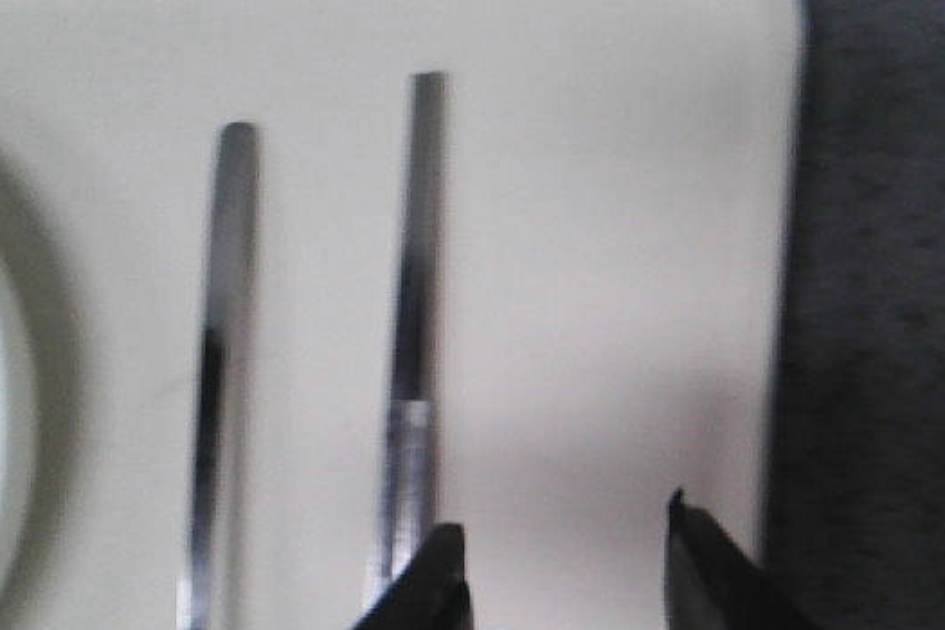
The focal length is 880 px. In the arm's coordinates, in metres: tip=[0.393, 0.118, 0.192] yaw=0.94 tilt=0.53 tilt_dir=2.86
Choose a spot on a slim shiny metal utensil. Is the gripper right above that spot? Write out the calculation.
Slim shiny metal utensil: at (236, 171)
Spot straight below the gripper: (642, 533)
Error right in the picture: about -0.093 m
Error up in the picture: about 0.086 m
Picture right, in the arm's axes = (cos(yaw), sin(yaw)) = (cos(0.94), sin(0.94)) = (0.590, 0.808)
Picture up, in the arm's axes = (-sin(yaw), cos(yaw)) = (-0.808, 0.590)
Move = error right * picture right + error up * picture up = -0.093 * (0.590, 0.808) + 0.086 * (-0.808, 0.590) = (-0.124, -0.024) m
Goal = tip + move = (0.393, 0.118) + (-0.124, -0.024) = (0.269, 0.094) m
Length of the move = sqrt((-0.124)^2 + (-0.024)^2) = 0.126 m
Lined up (within 0.02 m)? 0.126 >= 0.02, so no
